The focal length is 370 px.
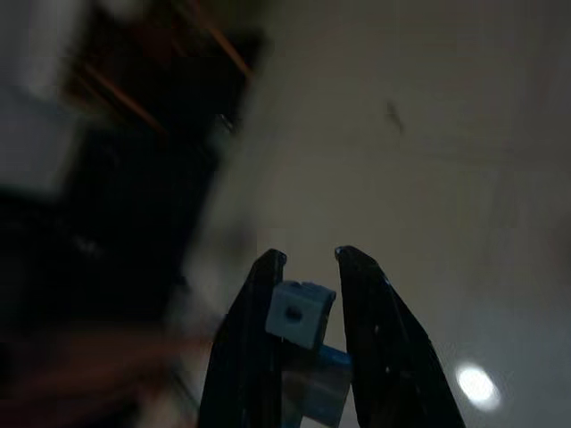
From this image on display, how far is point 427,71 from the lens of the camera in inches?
35.51

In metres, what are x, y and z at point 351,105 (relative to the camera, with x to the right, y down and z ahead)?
(0.166, -0.288, 0.973)

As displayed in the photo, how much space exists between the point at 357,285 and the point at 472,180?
85.2 cm

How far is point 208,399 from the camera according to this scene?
0.067 m

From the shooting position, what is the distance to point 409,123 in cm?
89.3

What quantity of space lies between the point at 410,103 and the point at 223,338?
0.934 meters

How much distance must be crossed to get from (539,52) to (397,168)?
419mm

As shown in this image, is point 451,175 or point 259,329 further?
point 451,175

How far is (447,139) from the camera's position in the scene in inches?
33.93

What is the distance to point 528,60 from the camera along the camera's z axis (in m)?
0.845

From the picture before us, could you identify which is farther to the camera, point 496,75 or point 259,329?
point 496,75

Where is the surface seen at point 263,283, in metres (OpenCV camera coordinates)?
(-0.006, 0.017, 0.086)

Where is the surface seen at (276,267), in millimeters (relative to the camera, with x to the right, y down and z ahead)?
(-3, 14, 93)

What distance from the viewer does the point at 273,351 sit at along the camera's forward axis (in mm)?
76

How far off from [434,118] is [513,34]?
26.8cm

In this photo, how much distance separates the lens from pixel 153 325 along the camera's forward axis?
1192mm

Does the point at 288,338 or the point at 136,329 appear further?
the point at 136,329

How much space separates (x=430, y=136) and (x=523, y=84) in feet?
0.782

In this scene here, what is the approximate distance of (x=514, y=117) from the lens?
0.837 metres

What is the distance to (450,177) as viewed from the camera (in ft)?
2.772

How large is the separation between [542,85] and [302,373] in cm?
100.4
